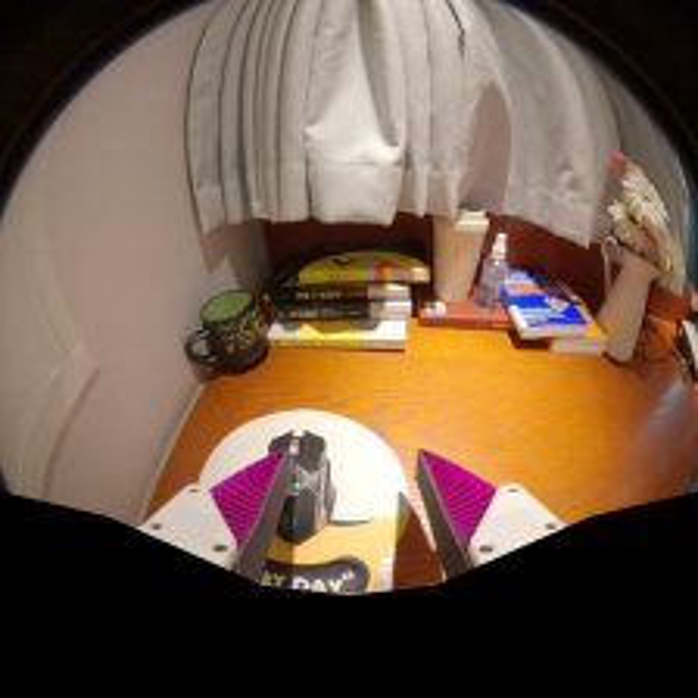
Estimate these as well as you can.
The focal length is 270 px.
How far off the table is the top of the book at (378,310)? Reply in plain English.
Its top is 2.1 in up.
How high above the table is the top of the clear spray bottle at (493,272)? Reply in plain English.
Its top is 5.9 in up.
